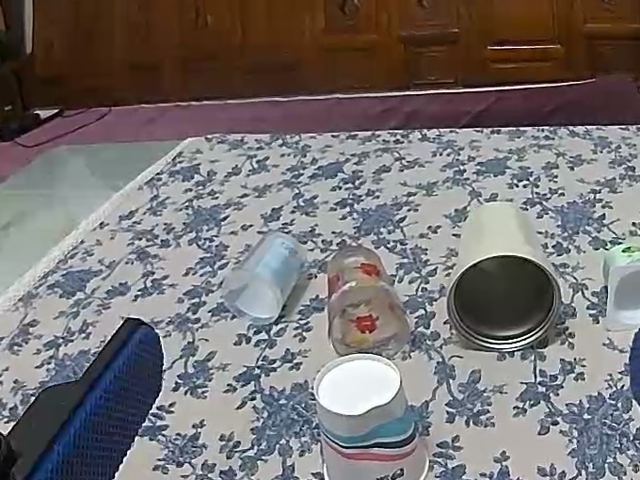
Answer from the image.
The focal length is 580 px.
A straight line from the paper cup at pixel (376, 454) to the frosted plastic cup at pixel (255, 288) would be twenty-three centimetres long.
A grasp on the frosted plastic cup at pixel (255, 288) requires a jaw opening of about five centimetres.
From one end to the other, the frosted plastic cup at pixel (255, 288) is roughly nine centimetres.
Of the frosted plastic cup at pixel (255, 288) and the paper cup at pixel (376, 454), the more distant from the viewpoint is the frosted plastic cup.
